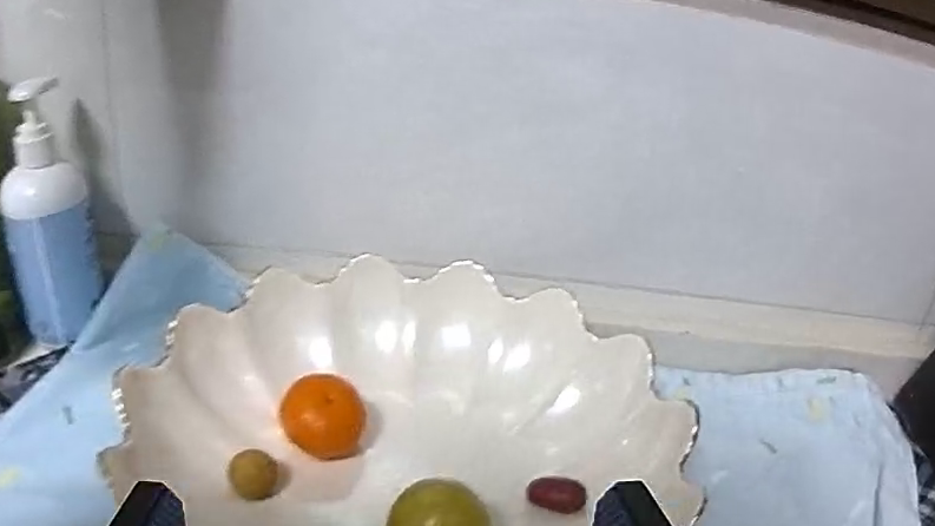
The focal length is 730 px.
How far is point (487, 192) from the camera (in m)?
0.448
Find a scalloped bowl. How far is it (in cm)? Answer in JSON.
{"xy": [486, 388], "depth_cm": 43.3}
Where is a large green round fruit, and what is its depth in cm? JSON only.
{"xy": [440, 521], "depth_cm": 30.9}
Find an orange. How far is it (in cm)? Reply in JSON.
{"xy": [322, 415], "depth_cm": 38.0}
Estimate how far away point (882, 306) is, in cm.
43.9
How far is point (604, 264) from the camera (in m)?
0.460
